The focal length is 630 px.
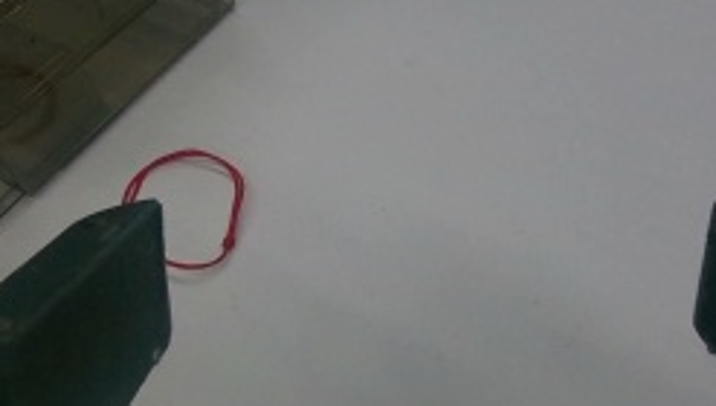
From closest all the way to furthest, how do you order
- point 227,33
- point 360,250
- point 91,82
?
1. point 360,250
2. point 91,82
3. point 227,33

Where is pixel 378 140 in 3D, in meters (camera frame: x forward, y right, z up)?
(0.255, 0.008, 0.025)

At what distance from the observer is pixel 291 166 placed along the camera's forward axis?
9.81 inches

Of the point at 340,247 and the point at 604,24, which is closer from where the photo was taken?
the point at 340,247

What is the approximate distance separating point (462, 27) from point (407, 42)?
2.8cm

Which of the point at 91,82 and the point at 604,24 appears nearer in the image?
the point at 91,82

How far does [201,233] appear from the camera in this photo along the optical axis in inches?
9.19

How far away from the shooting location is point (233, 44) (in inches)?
11.53

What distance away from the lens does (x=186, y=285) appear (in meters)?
0.22

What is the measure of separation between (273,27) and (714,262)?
24.7 centimetres

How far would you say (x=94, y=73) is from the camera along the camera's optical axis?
9.78 inches

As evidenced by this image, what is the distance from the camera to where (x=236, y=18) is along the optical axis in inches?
11.96

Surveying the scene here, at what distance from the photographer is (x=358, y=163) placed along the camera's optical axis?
249mm

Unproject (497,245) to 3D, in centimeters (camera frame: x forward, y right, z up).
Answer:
(22.4, 5.0, -1.5)

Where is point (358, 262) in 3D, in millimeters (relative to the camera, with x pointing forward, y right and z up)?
(223, 0, -21)

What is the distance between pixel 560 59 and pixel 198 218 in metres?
0.17

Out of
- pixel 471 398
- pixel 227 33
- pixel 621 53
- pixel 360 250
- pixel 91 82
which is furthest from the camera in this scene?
pixel 227 33

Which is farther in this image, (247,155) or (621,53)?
(621,53)

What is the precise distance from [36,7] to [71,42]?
2.0cm

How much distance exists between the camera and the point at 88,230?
83mm

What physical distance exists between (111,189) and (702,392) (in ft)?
0.72

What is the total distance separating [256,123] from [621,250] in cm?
15.1

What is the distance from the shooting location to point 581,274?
0.21 metres
